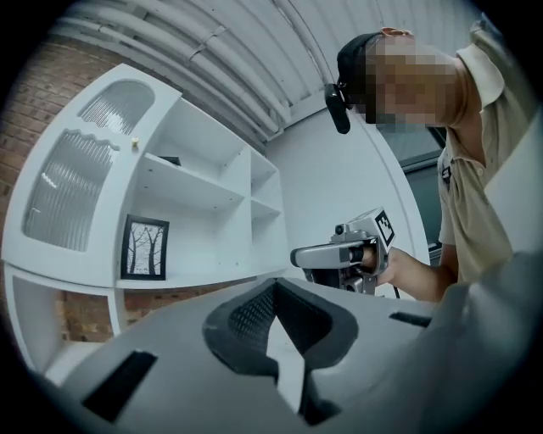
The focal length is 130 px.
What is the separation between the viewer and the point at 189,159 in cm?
59.2

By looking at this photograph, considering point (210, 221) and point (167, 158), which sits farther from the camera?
point (210, 221)

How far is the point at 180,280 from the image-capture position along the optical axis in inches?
10.53

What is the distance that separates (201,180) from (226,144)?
349 mm

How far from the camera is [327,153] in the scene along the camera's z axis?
104.1 cm

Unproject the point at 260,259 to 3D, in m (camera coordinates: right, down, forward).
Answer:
(-0.080, 0.275, 0.775)

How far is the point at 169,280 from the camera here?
25.1 centimetres

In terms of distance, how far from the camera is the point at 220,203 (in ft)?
1.865

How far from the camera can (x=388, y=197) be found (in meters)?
0.702

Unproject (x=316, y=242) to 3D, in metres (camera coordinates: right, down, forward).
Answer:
(0.334, 0.208, 0.952)

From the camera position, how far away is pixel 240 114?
0.971 m

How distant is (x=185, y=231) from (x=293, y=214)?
0.845 meters

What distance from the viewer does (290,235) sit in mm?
1095

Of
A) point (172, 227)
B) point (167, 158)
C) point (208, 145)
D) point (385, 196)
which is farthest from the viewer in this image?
point (385, 196)

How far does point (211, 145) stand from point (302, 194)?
2.631 feet

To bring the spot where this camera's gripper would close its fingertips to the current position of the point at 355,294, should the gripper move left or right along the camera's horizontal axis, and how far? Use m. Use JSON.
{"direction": "right", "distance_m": 0.041}

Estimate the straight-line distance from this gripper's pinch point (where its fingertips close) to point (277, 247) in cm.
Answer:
63.7

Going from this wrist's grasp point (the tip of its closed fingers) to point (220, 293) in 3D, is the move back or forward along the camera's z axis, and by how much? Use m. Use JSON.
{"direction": "back", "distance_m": 0.035}

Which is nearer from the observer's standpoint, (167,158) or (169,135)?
(167,158)

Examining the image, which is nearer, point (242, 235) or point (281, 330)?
point (242, 235)

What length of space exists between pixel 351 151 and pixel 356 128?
0.268 meters

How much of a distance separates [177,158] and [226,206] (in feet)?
1.036

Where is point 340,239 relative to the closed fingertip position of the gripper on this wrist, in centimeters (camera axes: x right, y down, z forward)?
(11.2, -1.2, 10.0)

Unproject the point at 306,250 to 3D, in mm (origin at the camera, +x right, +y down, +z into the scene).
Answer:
(41, 42, 149)

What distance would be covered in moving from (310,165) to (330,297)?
121.1 cm

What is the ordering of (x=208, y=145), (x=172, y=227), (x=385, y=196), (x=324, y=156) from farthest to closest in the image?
(x=324, y=156), (x=385, y=196), (x=208, y=145), (x=172, y=227)

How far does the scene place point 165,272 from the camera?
0.250m
